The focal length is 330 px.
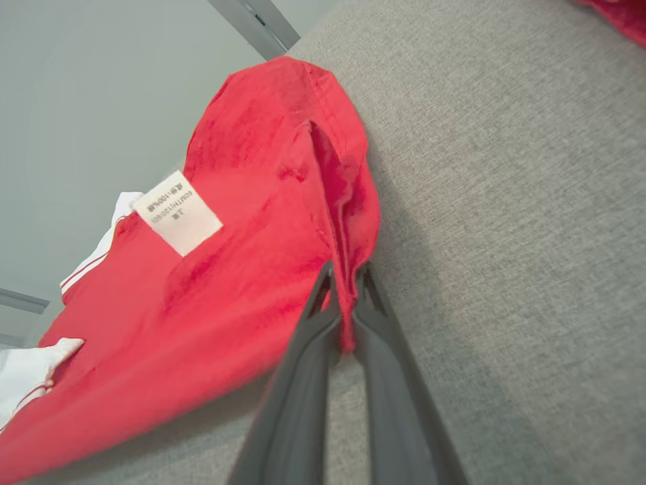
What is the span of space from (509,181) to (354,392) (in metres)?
0.097

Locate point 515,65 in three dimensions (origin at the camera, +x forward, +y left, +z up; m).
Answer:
(0.136, -0.083, 0.076)

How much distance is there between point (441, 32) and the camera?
0.572ft

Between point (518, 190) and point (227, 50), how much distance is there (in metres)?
0.608

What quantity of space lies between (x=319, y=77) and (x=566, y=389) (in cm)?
20.0

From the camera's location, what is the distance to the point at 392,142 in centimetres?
16.2

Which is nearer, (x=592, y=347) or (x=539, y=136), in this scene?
(x=592, y=347)

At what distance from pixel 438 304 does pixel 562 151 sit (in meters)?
0.069

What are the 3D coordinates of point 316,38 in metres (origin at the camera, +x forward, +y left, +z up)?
(0.282, 0.005, 0.175)

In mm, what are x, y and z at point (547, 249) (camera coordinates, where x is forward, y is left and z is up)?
(104, -73, -2)

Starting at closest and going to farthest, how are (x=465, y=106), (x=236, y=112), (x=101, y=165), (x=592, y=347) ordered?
1. (x=592, y=347)
2. (x=465, y=106)
3. (x=236, y=112)
4. (x=101, y=165)

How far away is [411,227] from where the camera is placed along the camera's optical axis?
0.137 meters

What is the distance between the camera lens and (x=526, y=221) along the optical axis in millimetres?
110

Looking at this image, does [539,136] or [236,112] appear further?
[236,112]

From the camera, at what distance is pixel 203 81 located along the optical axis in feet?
2.004

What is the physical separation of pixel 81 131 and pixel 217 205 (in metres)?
0.614

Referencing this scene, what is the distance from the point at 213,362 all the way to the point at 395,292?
0.273 feet

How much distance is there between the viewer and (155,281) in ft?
0.756

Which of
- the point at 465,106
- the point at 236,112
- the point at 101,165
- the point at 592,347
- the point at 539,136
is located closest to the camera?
the point at 592,347

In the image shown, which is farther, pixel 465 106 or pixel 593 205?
pixel 465 106

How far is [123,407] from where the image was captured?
15.7cm

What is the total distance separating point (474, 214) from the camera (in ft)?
0.402

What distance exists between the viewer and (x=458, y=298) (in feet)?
0.376
